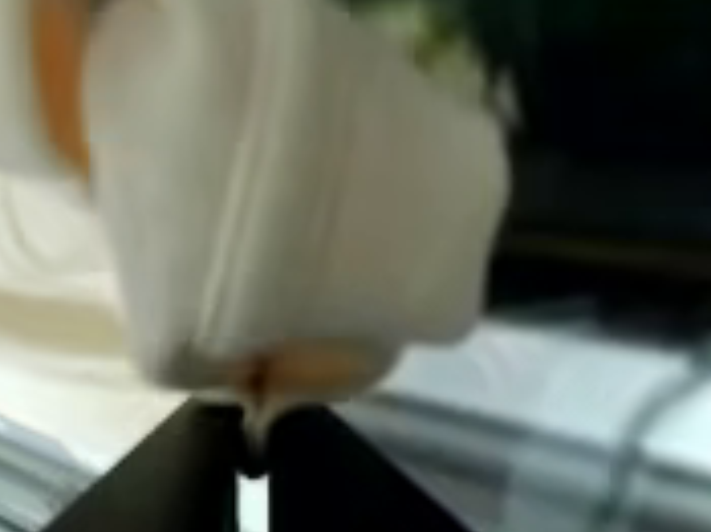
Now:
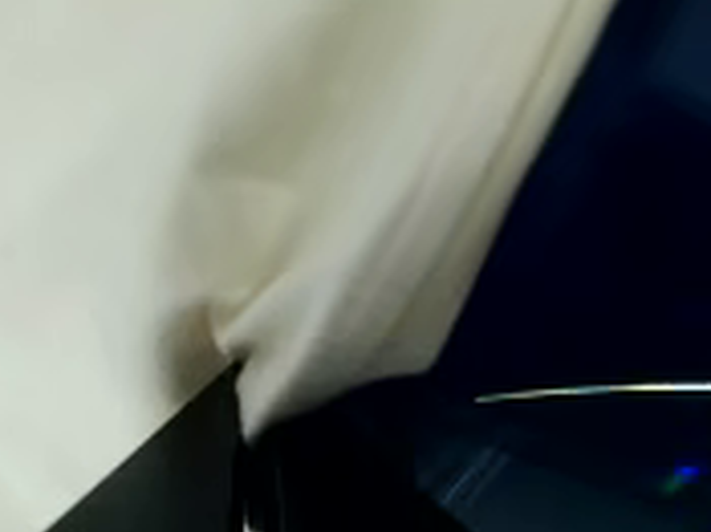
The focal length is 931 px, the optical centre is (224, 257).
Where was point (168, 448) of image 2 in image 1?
on the gripper
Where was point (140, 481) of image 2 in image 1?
on the gripper
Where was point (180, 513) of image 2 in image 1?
on the gripper
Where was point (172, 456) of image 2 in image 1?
on the gripper
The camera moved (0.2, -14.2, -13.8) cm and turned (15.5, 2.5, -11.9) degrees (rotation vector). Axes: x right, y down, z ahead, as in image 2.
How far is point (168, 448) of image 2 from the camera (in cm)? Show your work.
Match in image 1: it moves with the camera, so can't triangulate
Depth ≈ 15.5 cm
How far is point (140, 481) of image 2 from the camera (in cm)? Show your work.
Match in image 1: it moves with the camera, so can't triangulate
Depth ≈ 14.3 cm
